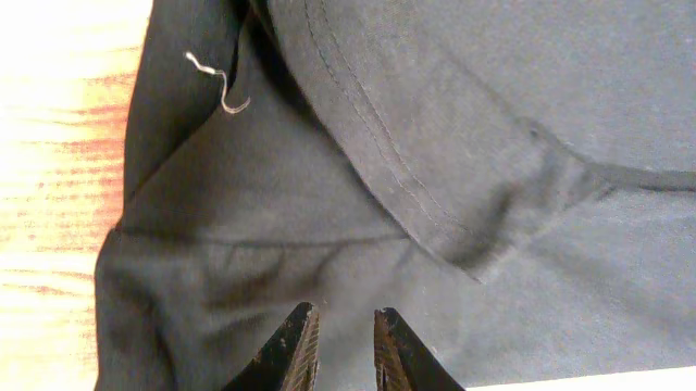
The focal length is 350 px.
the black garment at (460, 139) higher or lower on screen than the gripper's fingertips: Higher.
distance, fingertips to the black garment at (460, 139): 95 millimeters.
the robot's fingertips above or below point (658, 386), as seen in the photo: Above.
